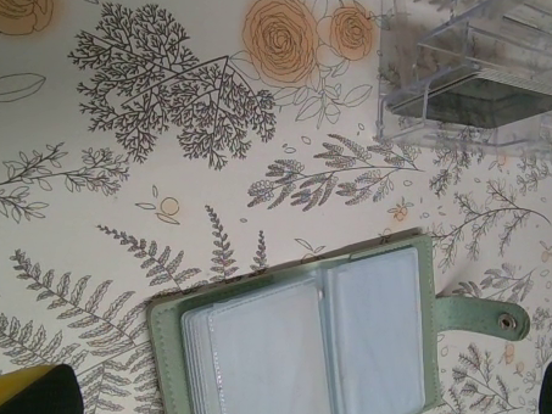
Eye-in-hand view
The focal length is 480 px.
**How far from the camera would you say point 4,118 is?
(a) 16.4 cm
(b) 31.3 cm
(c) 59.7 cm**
(a) 16.4 cm

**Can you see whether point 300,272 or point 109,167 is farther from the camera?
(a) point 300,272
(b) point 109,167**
(a) point 300,272

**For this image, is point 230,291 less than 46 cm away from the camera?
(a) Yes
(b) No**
(a) Yes

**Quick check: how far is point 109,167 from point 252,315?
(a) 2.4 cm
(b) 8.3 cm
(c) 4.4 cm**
(b) 8.3 cm

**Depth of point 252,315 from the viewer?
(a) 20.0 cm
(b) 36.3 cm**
(a) 20.0 cm

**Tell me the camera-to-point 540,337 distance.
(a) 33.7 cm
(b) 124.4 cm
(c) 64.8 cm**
(a) 33.7 cm

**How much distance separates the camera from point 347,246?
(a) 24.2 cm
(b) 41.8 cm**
(a) 24.2 cm

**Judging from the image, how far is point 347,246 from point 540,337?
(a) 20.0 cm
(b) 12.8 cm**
(a) 20.0 cm

